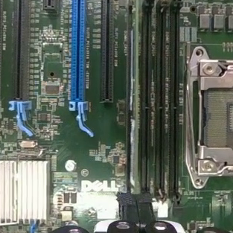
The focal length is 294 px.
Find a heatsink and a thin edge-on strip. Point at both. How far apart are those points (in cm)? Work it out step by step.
Heatsink: pixel (15, 191), depth ≈ 20.2 cm
Thin edge-on strip: pixel (135, 98), depth ≈ 21.3 cm
Offset across the image ≈ 10.5 cm
Depth offset = 21.3 - 20.2 = 1.1 cm
Distance = √(offset across the image² + depth offset²) = √(10.5² + 1.1²) = 10.6 cm
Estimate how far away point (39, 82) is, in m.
0.215
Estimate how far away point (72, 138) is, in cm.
21.4
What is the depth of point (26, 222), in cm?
20.9
